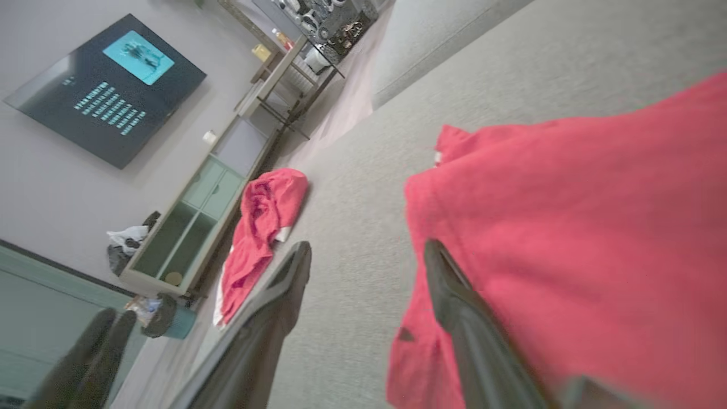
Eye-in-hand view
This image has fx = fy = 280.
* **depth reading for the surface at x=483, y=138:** 0.14 m.
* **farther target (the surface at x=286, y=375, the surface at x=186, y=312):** The surface at x=186, y=312.
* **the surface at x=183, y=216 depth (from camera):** 1.97 m.
